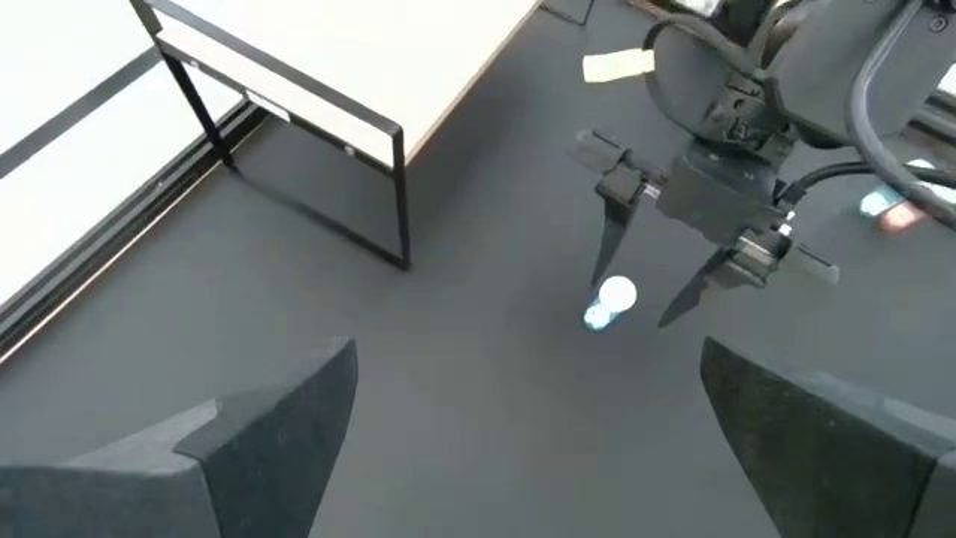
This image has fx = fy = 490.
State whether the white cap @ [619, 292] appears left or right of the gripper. right
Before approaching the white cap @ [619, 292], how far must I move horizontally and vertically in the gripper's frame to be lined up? right by 9.6 centimetres; down by 8.7 centimetres
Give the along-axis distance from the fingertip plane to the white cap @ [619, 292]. approx. 25.4 centimetres
